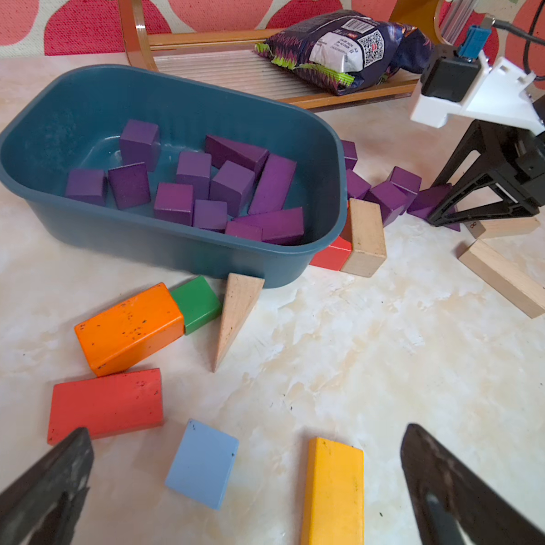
Toward the yellow block located at 334,470, does the orange block located at 131,330 need to move up or down in the image? -> down
Getting the red block located at 113,403 to the light-blue block located at 198,478 means moving it which way on screen, right or left? -> right
Does the orange block located at 131,330 have to be shifted right or left in the frame to come in line with the gripper? -> right
Along the camera's axes, how far is it from the red block located at 113,403 to the yellow block located at 334,470 in each of left/right, up/down and forward/back? -> 12.6 centimetres to the right, 3.4 centimetres down and 0.2 centimetres back
